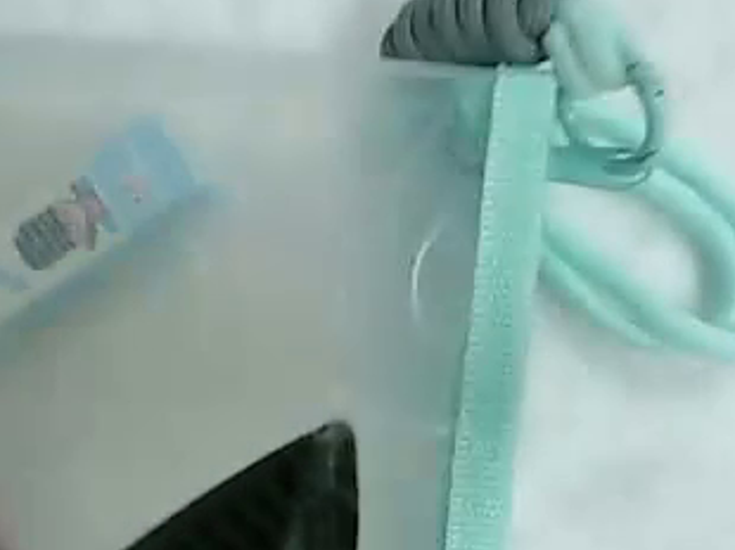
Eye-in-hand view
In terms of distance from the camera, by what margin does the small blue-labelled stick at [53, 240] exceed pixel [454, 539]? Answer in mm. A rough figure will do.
~29 mm
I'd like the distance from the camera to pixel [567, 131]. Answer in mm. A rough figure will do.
~200 mm
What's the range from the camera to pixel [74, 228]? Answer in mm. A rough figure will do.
~220 mm
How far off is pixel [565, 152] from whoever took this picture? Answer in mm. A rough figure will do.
~202 mm
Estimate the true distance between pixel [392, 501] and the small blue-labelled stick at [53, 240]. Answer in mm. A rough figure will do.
~86 mm
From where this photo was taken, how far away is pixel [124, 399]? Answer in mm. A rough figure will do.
~216 mm
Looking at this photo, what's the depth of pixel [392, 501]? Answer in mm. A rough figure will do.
~208 mm
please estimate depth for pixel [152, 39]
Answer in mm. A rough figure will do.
~221 mm
